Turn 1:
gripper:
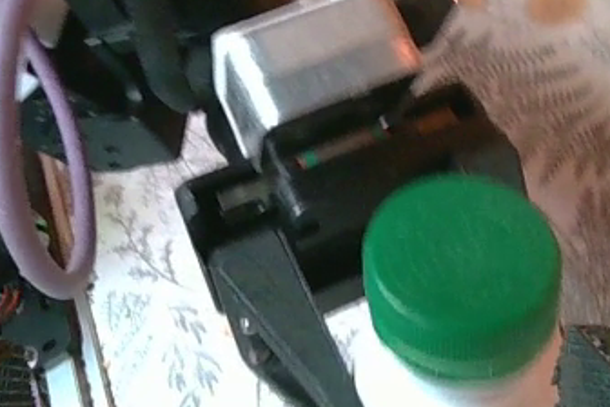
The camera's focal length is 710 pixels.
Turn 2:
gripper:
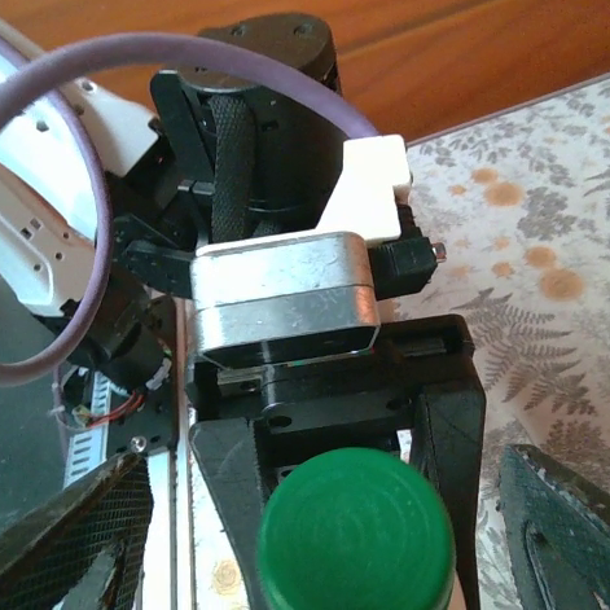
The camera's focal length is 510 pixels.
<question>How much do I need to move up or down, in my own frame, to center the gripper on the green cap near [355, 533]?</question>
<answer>Looks like 1.1 cm down.</answer>
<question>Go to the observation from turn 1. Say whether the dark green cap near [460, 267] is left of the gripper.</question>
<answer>no</answer>
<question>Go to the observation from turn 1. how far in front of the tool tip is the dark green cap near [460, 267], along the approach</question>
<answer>About 4.0 cm along the axis.</answer>
